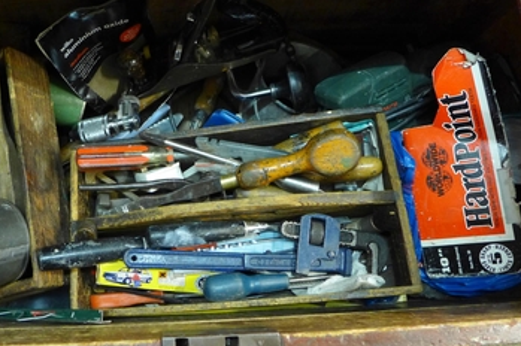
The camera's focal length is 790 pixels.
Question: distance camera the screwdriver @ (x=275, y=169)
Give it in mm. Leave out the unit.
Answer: 917

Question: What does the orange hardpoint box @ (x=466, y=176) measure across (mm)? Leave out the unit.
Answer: 109

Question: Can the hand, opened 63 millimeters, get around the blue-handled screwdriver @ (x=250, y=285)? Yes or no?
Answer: Yes

